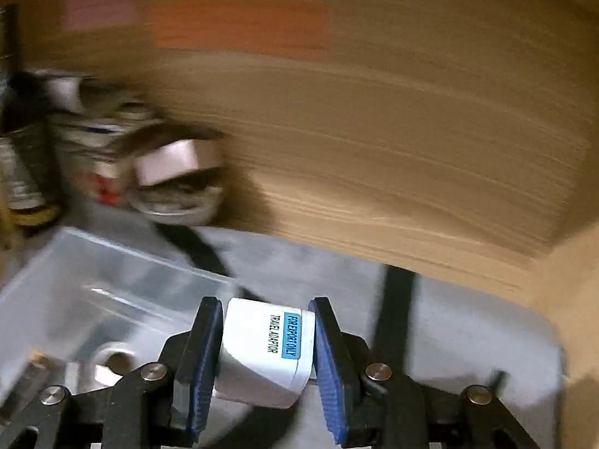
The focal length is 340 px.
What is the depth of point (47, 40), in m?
0.412
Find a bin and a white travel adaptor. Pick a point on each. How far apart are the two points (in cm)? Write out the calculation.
Bin: at (79, 278), depth ≈ 28.7 cm
White travel adaptor: at (265, 356), depth ≈ 9.9 cm
Difference across the image ≈ 17.6 cm
Depth difference = 28.7 - 9.9 = 18.8 cm
Total distance = √(difference across the image² + depth difference²) = √(17.6² + 18.8²) = 25.8 cm
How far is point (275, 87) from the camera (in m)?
0.351
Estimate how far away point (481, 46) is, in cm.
24.4
